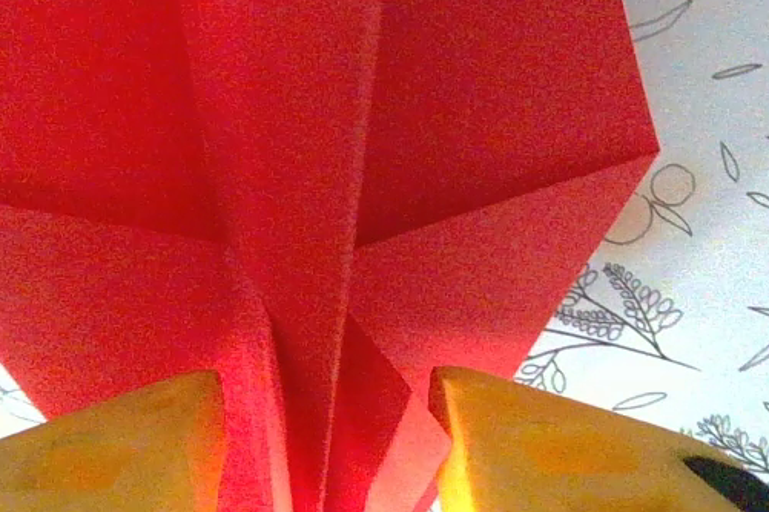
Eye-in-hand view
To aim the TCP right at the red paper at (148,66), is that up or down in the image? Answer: up
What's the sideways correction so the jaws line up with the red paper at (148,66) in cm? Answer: left: 2.4
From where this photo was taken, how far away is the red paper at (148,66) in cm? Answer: 7.9
